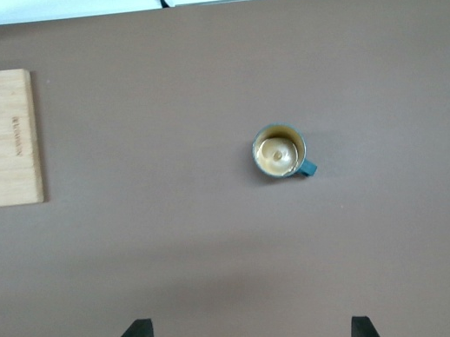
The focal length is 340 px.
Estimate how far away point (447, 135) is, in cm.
60.4
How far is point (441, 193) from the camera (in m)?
0.61
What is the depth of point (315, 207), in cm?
60.9
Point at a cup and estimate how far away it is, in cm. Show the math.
Location: (279, 145)
Endpoints: (282, 124), (285, 176)
Span in the image = √((285 − 282)² + (176 − 124)²) = 52 px
Physical span ≈ 9.2 cm
Depth = focal length × physical span ÷ span in the image = 340 × 9.2 ÷ 52 = 60.2 cm
